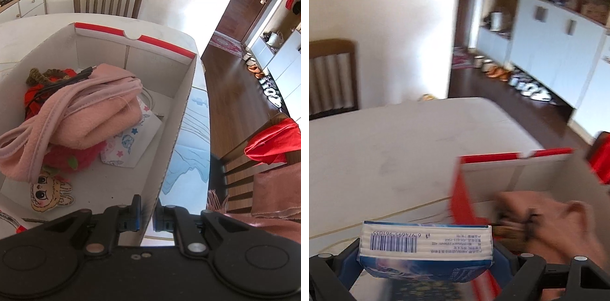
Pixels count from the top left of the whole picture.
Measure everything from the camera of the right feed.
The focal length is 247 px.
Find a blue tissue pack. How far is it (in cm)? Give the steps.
Position in the image: (426, 250)
Edge pixels: (358, 249), (493, 254)
Apparent size = √((493 - 358)² + (254 - 249)²) = 135 px
Physical size ≈ 6.6 cm
Distance = focal length × physical size / apparent size = 247 × 6.6 / 135 = 12.1 cm
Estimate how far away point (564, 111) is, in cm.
201.3
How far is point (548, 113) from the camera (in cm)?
203.4
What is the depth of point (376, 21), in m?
0.953
